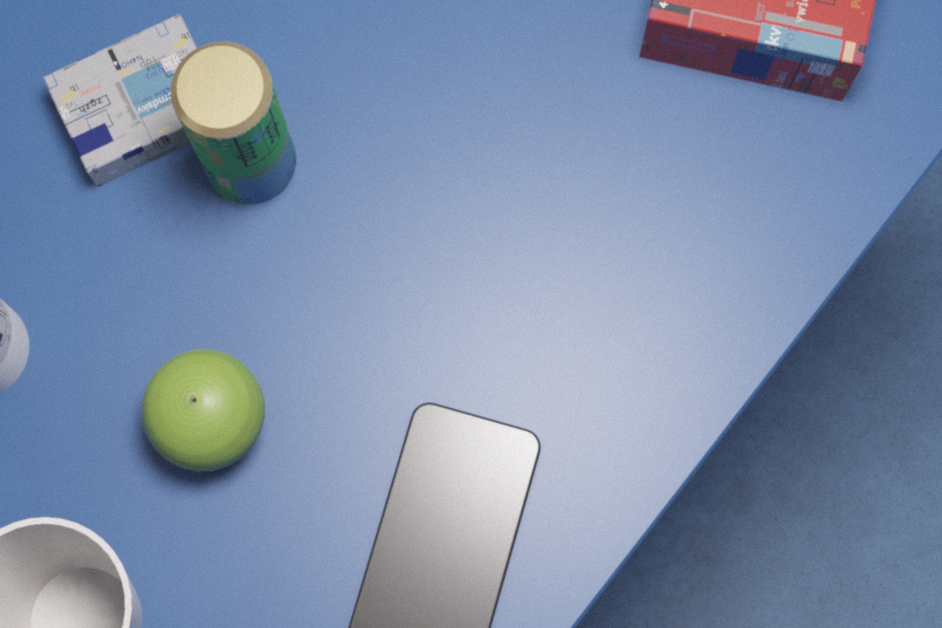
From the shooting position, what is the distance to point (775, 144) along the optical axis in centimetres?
109.4

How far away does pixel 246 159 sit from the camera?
1.00m

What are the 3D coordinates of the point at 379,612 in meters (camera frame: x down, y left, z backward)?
(0.165, 0.051, -1.029)

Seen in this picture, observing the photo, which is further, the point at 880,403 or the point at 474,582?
the point at 880,403

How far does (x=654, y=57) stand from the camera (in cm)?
110.0

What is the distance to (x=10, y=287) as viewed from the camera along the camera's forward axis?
3.544 feet

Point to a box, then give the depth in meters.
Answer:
(124, 101), 1.072 meters

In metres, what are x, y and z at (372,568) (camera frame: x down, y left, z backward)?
(0.142, 0.055, -1.035)

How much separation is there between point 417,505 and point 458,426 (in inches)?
1.99

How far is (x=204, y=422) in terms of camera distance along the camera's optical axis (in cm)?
100.0

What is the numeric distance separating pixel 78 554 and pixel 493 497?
0.23 m

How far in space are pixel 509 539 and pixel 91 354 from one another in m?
0.26

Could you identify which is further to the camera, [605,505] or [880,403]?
[880,403]

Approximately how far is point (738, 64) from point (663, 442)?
0.735ft

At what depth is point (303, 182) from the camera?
1092mm

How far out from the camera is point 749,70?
108.5cm

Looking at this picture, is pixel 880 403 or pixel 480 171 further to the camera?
pixel 880 403

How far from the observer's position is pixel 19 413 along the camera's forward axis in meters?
1.06
